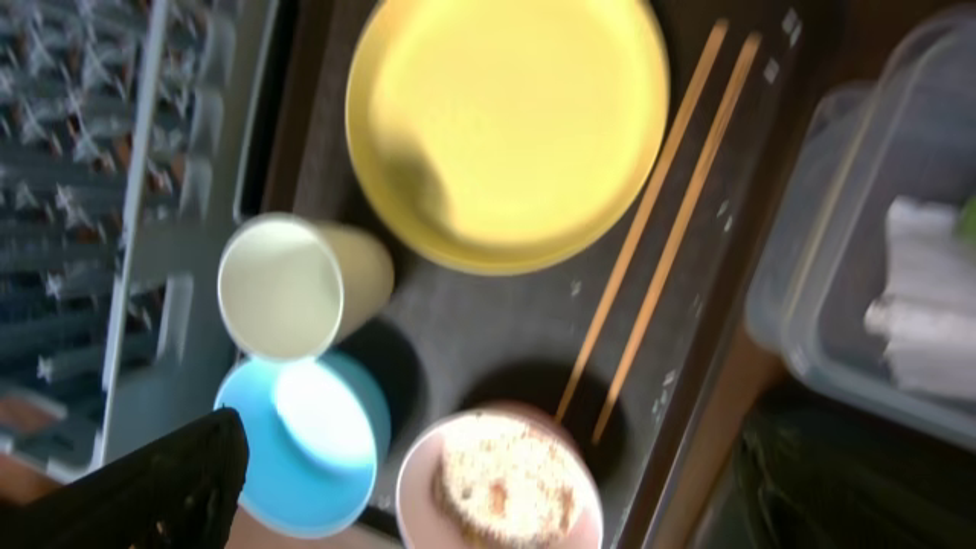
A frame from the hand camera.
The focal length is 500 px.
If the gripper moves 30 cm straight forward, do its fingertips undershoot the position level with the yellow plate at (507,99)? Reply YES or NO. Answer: NO.
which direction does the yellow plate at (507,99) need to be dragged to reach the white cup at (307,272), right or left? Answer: Left.
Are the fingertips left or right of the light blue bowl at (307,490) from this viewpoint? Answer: Right.
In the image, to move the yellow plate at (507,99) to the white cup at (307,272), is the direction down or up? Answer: Down.
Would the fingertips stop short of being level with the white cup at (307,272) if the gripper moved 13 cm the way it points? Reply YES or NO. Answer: YES.
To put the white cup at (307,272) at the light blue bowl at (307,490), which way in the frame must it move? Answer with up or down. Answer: Down.
